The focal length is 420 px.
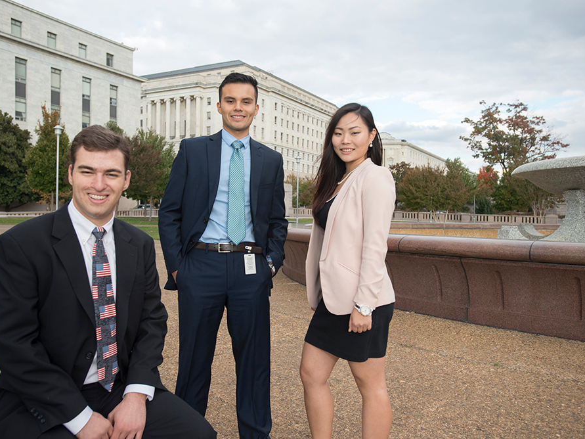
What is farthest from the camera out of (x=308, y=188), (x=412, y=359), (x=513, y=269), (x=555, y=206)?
(x=308, y=188)

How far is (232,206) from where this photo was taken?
2.77 meters

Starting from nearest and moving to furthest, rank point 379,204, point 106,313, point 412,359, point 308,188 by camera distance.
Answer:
point 106,313 → point 379,204 → point 412,359 → point 308,188

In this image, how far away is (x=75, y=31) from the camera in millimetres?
48887

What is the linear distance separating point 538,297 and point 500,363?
123 cm

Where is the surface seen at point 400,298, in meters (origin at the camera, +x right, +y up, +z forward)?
(1.54, -1.12, 6.05)

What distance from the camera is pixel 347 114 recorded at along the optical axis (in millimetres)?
2529

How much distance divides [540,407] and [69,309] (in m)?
3.37

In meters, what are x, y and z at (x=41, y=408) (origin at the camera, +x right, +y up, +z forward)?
(-1.00, -0.75, 1.65)

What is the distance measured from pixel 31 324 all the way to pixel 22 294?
0.43 ft

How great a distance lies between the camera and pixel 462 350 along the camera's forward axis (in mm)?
4460

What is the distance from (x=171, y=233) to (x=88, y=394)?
1.13 meters

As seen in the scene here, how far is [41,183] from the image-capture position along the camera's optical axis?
28924mm

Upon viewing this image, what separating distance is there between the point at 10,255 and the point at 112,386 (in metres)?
0.79

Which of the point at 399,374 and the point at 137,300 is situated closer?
the point at 137,300

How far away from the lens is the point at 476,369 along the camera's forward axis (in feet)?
13.1

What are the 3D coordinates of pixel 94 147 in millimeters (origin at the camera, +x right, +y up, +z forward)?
(-929, 337, 1941)

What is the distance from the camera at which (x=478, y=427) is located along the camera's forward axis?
2961 millimetres

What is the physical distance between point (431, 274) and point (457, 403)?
2560mm

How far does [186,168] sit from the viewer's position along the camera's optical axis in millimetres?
2850

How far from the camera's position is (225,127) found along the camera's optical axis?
293 centimetres

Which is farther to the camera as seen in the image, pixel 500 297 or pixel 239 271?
pixel 500 297

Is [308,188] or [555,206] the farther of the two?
[308,188]
